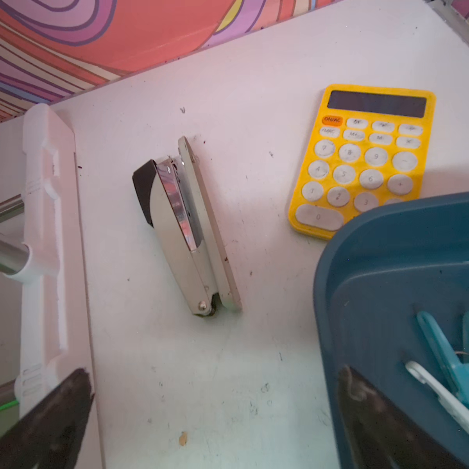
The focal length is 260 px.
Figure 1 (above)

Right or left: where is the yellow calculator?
right
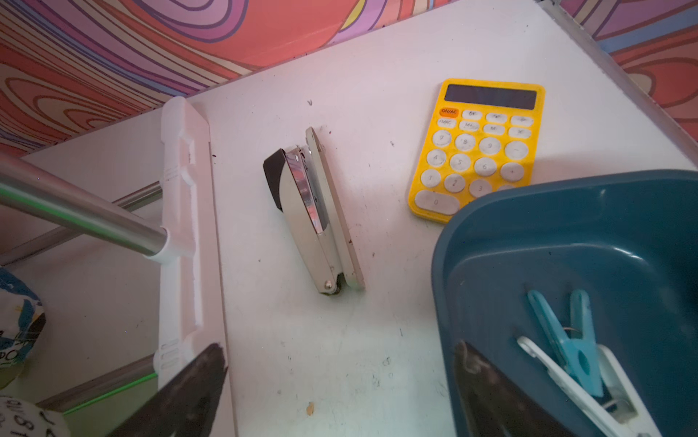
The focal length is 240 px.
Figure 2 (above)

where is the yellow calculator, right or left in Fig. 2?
right
